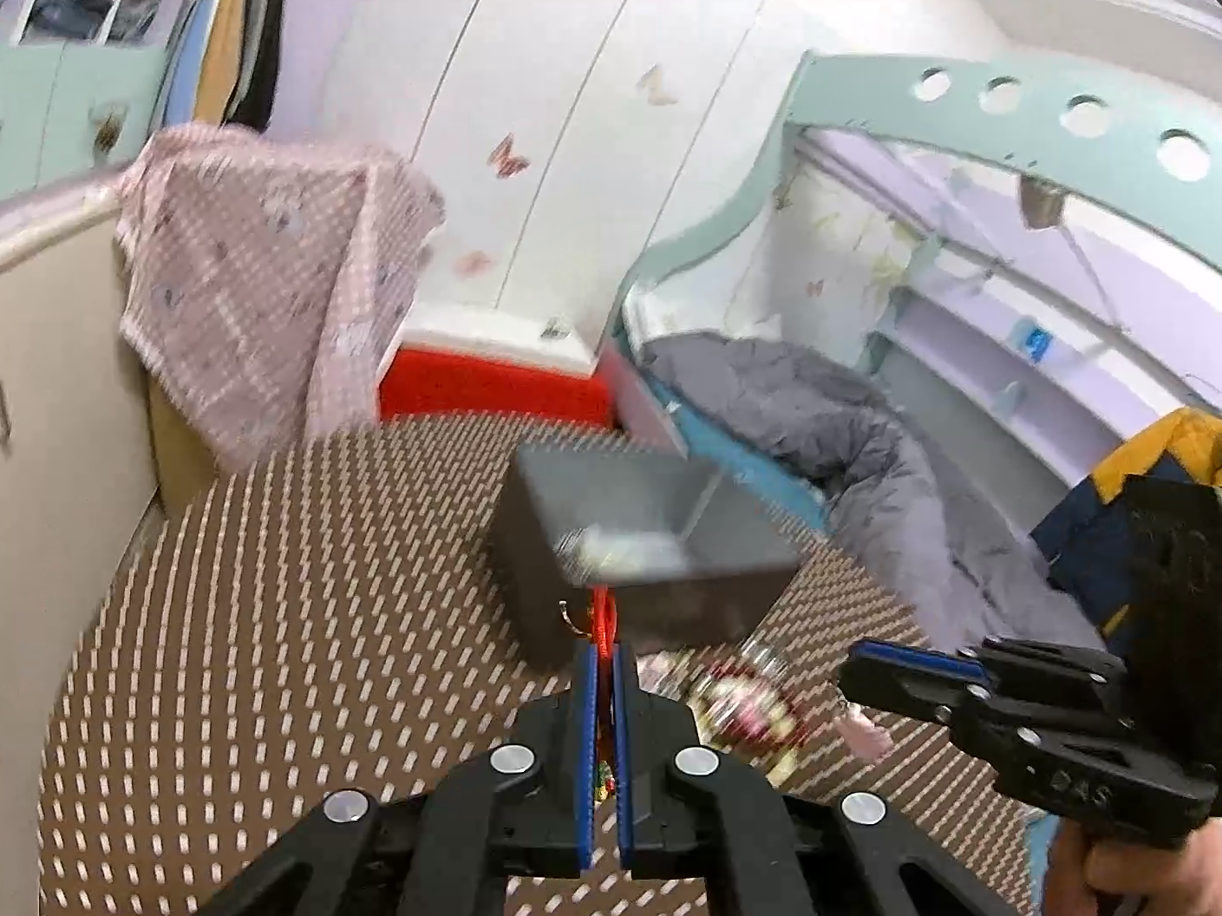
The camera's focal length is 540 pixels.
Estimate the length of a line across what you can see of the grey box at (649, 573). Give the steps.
Actual span ≈ 10.7 cm
Opposite edges: (631, 450), (660, 649)
Span in the image = √((660 - 631)² + (649 - 450)²) = 201 px
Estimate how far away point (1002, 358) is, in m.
1.429
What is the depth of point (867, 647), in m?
0.172
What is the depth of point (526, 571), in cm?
24.1
